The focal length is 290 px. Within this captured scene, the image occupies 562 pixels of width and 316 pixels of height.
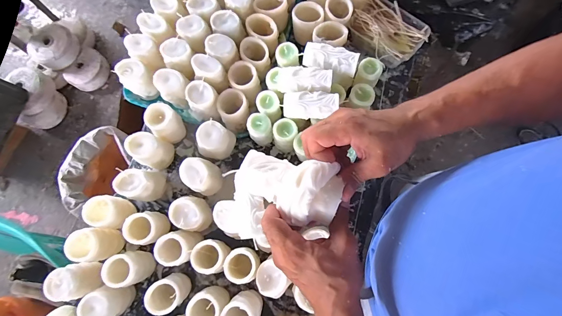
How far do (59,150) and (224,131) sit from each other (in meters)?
1.275

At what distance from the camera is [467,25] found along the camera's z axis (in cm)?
72.6

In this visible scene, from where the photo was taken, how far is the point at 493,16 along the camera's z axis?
2.294ft

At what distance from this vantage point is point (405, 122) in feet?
1.064

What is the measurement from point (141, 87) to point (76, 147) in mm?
377

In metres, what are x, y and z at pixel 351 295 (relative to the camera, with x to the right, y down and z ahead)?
(0.072, 0.141, 0.302)

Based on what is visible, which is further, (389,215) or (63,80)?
(63,80)

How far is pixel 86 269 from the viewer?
1.928ft

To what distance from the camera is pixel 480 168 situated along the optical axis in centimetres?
28.9

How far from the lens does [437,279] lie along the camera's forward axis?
0.841 ft

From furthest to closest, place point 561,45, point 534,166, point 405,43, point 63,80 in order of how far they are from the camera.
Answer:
1. point 63,80
2. point 405,43
3. point 561,45
4. point 534,166

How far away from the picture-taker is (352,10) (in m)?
0.673

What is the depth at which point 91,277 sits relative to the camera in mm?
582

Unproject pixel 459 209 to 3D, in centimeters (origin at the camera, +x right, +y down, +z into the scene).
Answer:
(16.1, 4.6, 26.7)

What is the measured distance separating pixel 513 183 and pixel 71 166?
3.403 ft

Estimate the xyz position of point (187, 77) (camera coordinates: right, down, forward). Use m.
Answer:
(-0.219, -0.188, 0.688)

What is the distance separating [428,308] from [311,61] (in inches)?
18.73

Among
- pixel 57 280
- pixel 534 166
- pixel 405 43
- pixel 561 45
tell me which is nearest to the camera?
pixel 534 166

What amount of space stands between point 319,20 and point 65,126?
4.645 feet

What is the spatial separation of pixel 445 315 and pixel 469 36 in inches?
29.14

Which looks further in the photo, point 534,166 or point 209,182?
point 209,182

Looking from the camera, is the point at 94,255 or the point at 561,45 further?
the point at 94,255

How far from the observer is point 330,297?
0.984 ft
